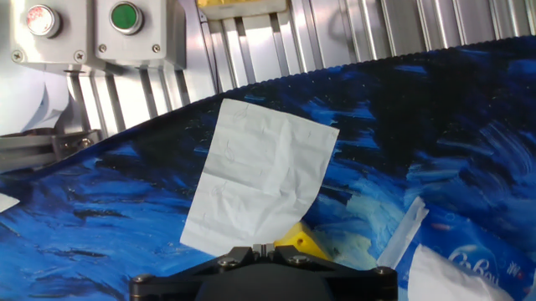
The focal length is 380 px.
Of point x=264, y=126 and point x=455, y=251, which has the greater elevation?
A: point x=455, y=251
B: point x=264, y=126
A
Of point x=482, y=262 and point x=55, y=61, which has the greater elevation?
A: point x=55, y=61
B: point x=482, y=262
A
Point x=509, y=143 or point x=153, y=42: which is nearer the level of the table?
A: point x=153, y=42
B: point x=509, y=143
B
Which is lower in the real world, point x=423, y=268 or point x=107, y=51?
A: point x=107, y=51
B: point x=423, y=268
B
